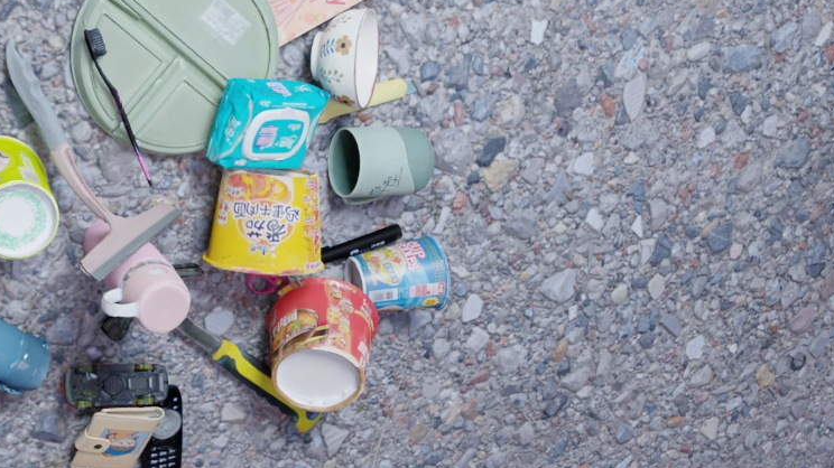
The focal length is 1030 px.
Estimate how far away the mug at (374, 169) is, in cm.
123.5
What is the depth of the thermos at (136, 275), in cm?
106.9
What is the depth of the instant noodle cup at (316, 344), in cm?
122.1
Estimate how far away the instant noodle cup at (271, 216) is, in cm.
116.0
